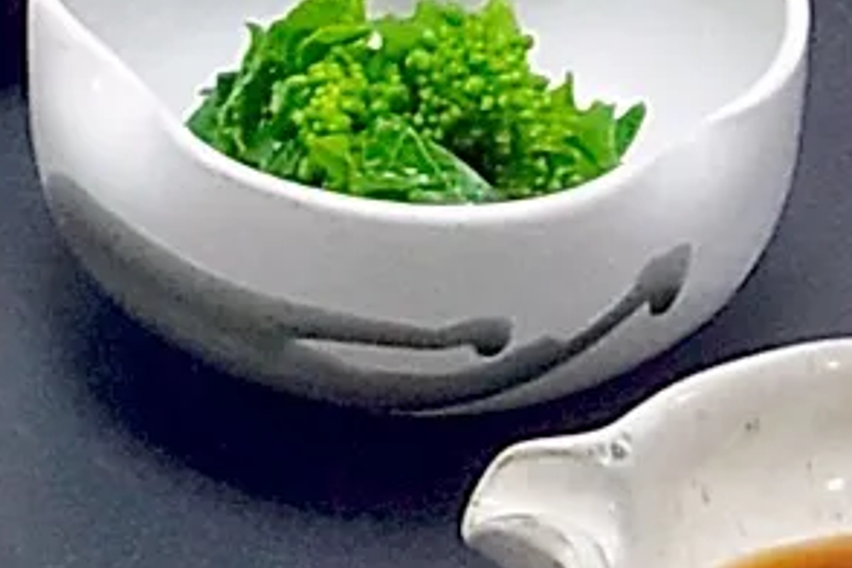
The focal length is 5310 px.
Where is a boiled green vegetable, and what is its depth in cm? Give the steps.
Position in the image: (410, 108)
Edges: (213, 85), (636, 131)
Span in the image = √((636 − 213)² + (131 − 85)²) = 425 px
Physical span ≈ 6.3 cm
Depth = focal length × physical span / span in the image = 5310 × 6.3 / 425 = 78.7 cm
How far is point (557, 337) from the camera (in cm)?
76.1
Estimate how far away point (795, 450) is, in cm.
74.2
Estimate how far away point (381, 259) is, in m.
0.750
